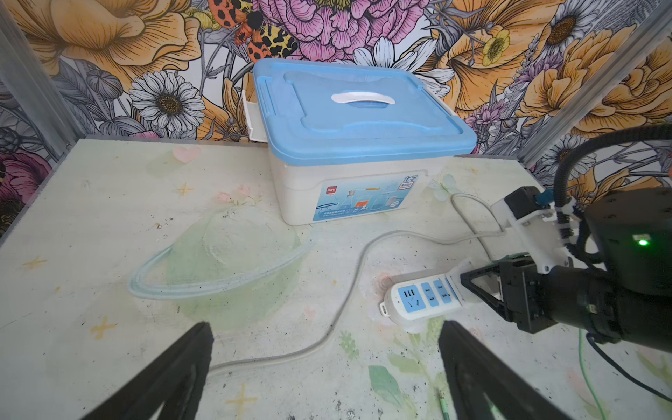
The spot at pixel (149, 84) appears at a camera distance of 18 in.
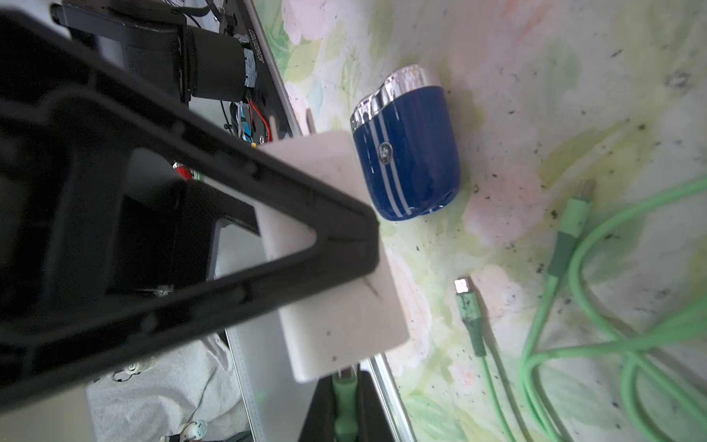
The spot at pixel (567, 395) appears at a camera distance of 5 in.
